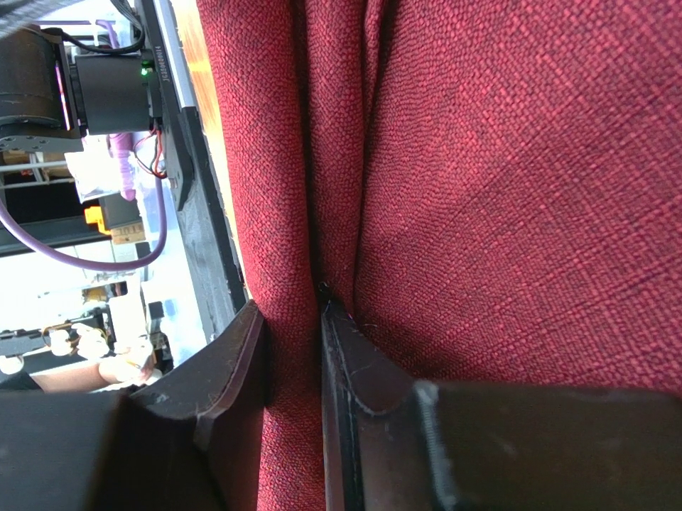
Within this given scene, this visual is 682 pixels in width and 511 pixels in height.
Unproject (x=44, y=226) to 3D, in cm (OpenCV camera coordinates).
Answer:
(-217.1, -21.1, 313.3)

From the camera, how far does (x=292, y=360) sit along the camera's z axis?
0.402ft

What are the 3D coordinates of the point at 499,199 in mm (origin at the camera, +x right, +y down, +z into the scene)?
(29, -10, 87)

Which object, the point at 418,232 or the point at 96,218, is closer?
the point at 418,232

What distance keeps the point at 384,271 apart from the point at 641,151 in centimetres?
7.0

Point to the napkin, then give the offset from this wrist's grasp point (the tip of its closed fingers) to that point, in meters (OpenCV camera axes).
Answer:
[539,213], offset (0.049, -0.024, -0.069)

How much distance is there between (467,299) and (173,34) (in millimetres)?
344

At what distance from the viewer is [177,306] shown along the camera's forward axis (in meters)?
0.565

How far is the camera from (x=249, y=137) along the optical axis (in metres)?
0.107

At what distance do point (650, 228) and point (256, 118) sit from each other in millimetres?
79

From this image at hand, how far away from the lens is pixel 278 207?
0.367 feet

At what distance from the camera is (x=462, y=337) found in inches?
4.07

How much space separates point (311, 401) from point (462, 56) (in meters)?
0.092

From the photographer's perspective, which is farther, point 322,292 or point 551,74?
point 322,292

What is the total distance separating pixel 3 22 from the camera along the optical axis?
4.01 inches

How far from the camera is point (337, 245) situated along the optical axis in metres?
0.126

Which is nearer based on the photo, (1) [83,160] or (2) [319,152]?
(2) [319,152]

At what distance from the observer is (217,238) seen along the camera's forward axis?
314mm
